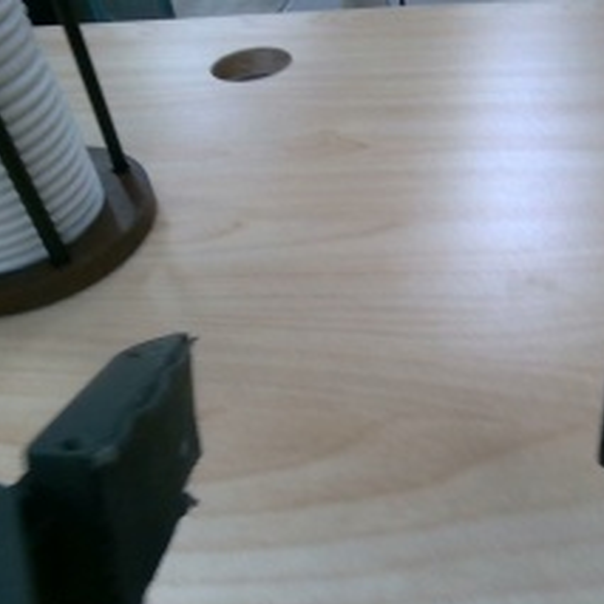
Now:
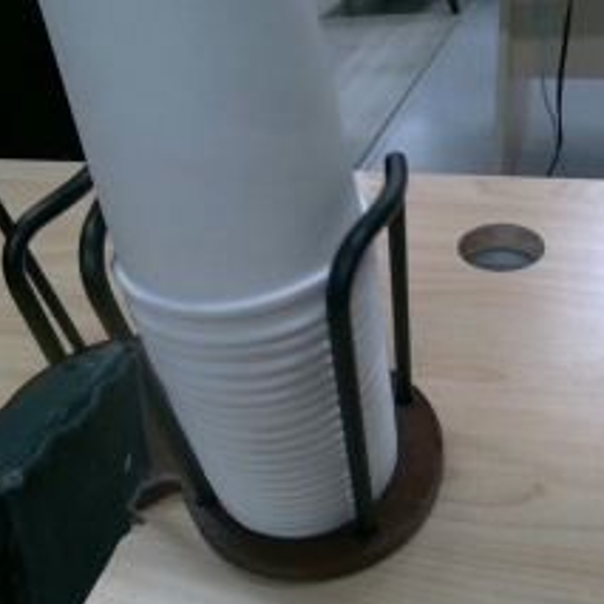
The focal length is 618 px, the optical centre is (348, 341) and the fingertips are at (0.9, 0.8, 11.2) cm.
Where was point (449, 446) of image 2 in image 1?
[163, 207]
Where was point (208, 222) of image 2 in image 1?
out of view
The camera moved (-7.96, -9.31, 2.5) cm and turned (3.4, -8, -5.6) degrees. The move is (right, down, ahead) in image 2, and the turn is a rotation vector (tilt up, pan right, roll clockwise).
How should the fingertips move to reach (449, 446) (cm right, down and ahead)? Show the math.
Match in image 1: (163, 207)
Lens distortion: small
Corrected for the turn = (163, 207) rotated by (-3.4, 8, 5.6) degrees = (267, 236)
Disparity in y = 236 - 446 = -210 px
Pixels from centre = 236 - 341 = -105 px
Depth = (focal length · move down - pixels from centre · move ahead) / disparity = (618 · (-9.31) - (-105) · 2.5) / (-210) = (-5753.58 - (-262.5)) / (-210) = -5491.08 / (-210) = 26.1 cm
Right of the camera = (x - centre x) · depth / focal length = (449 - 348) · 26.1 / 618 = 4.3 cm
Down from the camera = (y - centre y) · depth / focal length = (446 - 341) · 26.1 / 618 = 4.4 cm
Offset = (right, down, depth) - fingertips = (4.3, 4.4, 26.1) - (0.9, 0.8, 11.2) = (3.4, 3.6, 14.9) cm
Would the fingertips close on that exact spot? no
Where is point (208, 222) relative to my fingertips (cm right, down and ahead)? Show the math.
Match in image 1: out of view, so can't triangulate
Depth ≈ 15.2 cm
Right of the camera = (x - centre x) · depth / focal length = (208 - 348) · 15.2 / 618 = -3.4 cm
Down from the camera = (y - centre y) · depth / focal length = (222 - 341) · 15.2 / 618 = -2.9 cm
Offset = (right, down, depth) - fingertips = (-3.4, -2.9, 15.2) - (0.9, 0.8, 11.2) = (-4.3, -3.7, 4.0) cm
Would the fingertips close on that exact spot? no
